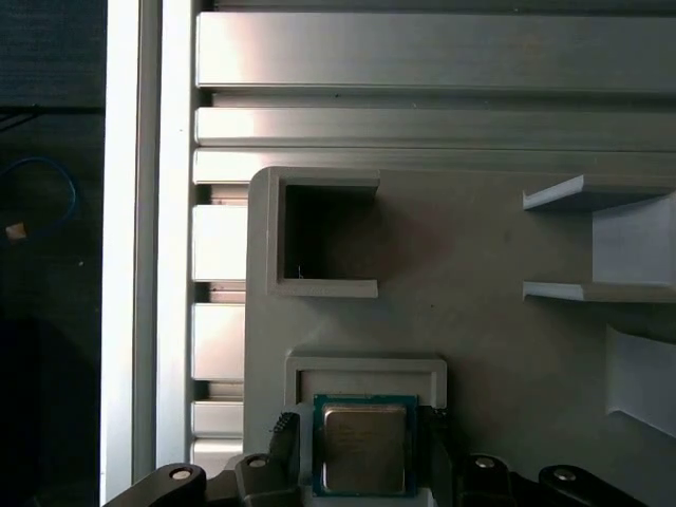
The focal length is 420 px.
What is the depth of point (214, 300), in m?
0.175
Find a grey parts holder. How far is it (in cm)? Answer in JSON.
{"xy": [632, 210], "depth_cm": 14.1}
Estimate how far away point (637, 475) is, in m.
0.162
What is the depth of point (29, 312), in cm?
102.3
